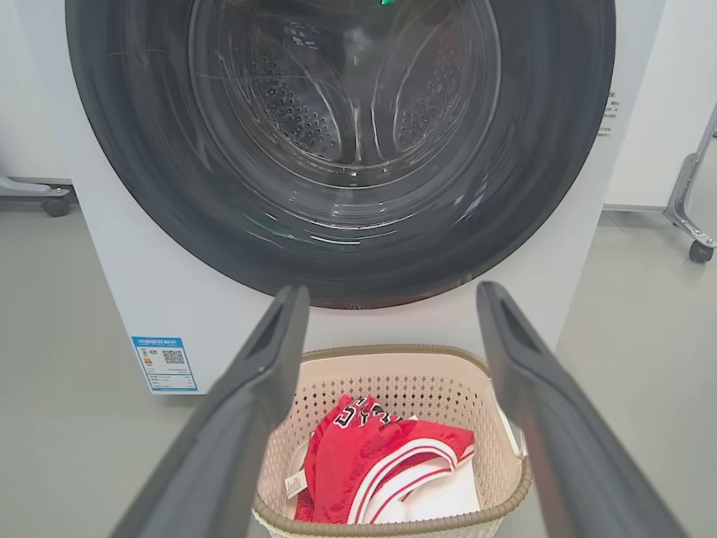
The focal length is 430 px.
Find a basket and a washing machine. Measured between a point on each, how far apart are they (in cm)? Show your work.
Basket: at (425, 381), depth ≈ 50.0 cm
Washing machine: at (378, 66), depth ≈ 41.8 cm
Gap across the image ≈ 34.0 cm
Depth gap = 50.0 - 41.8 = 8.2 cm
Total distance = sqrt(gap across the image^2 + depth gap^2) = sqrt(34.0^2 + 8.2^2) = 35.0 cm
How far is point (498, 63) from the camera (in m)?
0.369
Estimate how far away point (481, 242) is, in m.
0.416
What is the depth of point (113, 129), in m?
0.350
